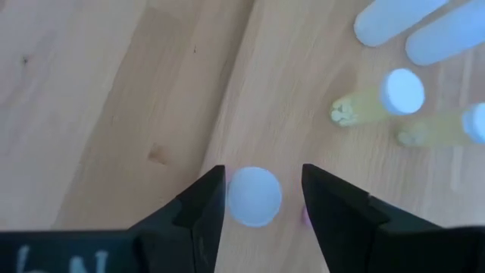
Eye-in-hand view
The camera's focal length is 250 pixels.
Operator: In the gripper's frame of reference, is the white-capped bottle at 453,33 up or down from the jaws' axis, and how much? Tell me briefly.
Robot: Approximately 0.063 metres up.
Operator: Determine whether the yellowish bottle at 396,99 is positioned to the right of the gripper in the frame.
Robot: yes
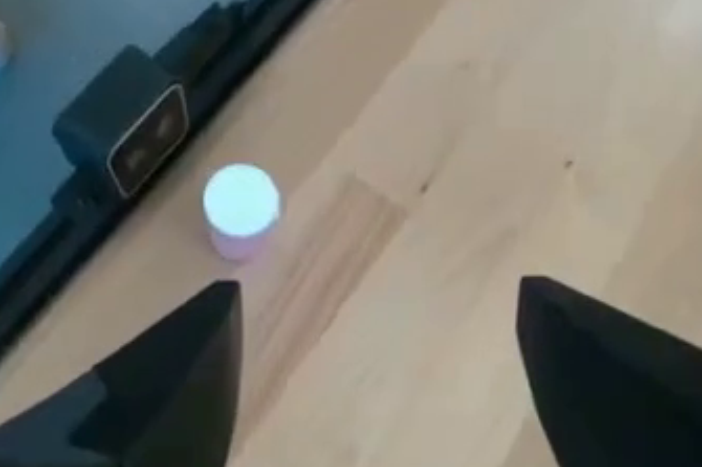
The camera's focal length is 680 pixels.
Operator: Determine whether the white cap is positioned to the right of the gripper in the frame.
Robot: no
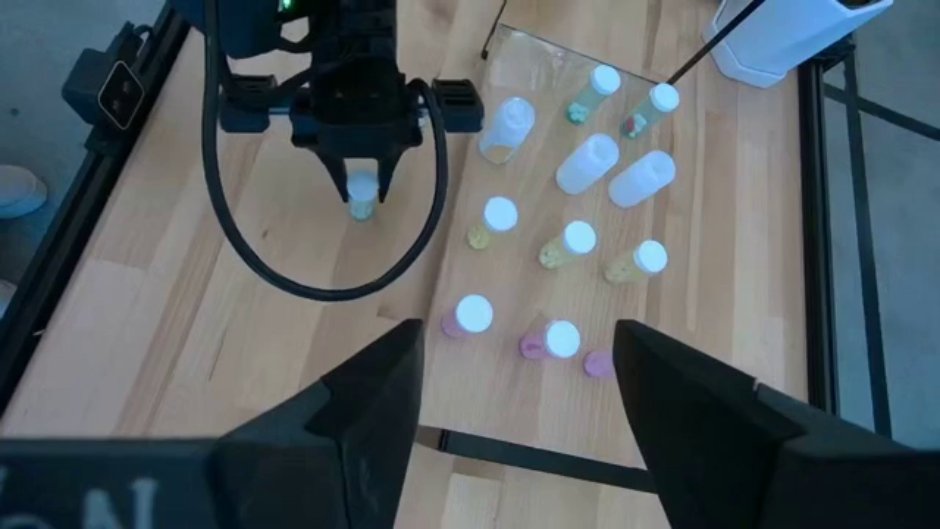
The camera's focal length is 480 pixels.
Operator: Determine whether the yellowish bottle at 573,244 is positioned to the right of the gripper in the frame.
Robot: yes
